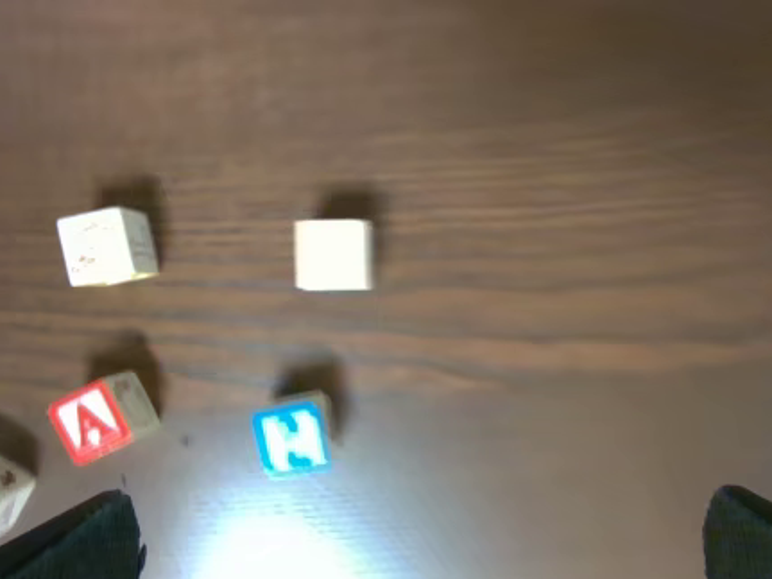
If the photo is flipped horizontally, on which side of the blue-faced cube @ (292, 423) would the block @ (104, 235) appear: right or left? right
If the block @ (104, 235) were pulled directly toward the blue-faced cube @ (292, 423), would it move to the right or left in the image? right
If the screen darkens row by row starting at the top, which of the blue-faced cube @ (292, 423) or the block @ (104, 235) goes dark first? the block
